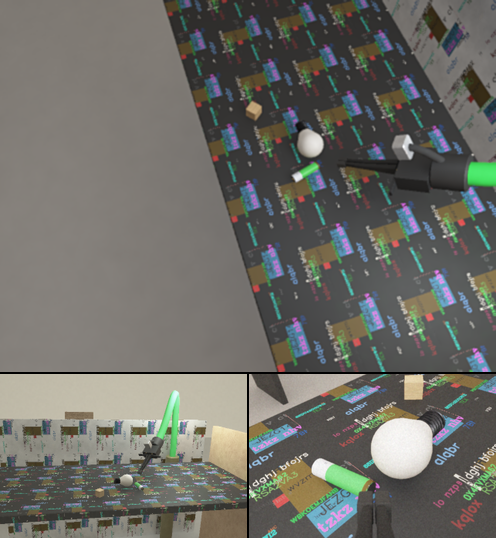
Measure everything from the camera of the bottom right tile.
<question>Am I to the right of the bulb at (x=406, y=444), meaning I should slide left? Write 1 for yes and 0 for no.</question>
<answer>0</answer>
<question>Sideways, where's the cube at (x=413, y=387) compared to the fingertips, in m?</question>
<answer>right 0.06 m</answer>
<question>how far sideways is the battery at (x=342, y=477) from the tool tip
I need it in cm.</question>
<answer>left 3 cm</answer>
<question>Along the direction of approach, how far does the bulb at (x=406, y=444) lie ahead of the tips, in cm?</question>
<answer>4 cm</answer>
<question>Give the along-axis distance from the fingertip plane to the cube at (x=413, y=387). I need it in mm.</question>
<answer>198 mm</answer>
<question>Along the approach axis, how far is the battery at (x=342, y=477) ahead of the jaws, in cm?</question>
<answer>6 cm</answer>
